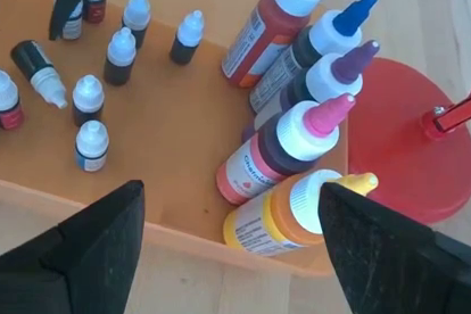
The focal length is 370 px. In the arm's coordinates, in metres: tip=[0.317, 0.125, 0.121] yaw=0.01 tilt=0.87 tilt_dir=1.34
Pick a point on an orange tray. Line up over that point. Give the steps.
Orange tray: at (189, 195)
Where the gripper would land: (154, 270)
Offset right in the picture ≈ 0.021 m
Offset up in the picture ≈ 0.049 m
Picture right, in the arm's axes = (cos(yaw), sin(yaw)) = (cos(0.01), sin(0.01)) = (1.000, 0.010)
Picture up, in the arm's axes = (-sin(yaw), cos(yaw)) = (-0.010, 1.000)
Move = offset right × picture right + offset up × picture up = 0.021 × (1.000, 0.010) + 0.049 × (-0.010, 1.000) = (0.021, 0.049) m
New position = tip + move = (0.317, 0.125) + (0.021, 0.049) = (0.338, 0.174) m
Distance to move = √(0.021² + 0.049²) = 0.053 m
Lined up before moving (within 0.02 m)? 0.053 ≥ 0.02, so no
